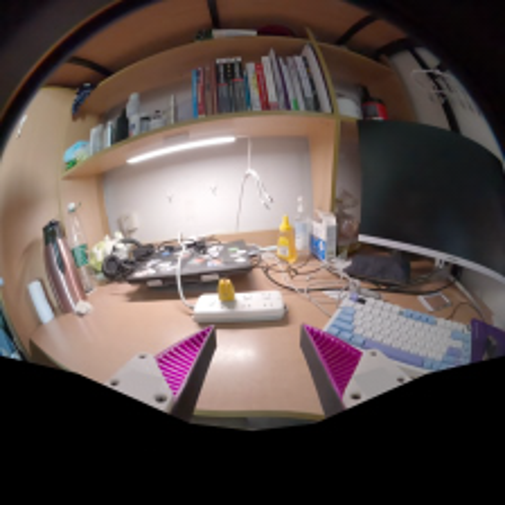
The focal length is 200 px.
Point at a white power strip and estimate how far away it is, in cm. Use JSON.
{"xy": [240, 307], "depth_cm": 37.3}
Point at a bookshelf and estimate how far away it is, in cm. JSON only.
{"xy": [237, 91], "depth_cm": 43.5}
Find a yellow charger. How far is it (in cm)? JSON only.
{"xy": [226, 289], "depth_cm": 38.5}
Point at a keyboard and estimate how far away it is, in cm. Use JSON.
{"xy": [411, 332], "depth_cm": 22.1}
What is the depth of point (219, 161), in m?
0.818
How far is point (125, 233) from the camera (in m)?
0.845
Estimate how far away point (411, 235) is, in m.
0.381
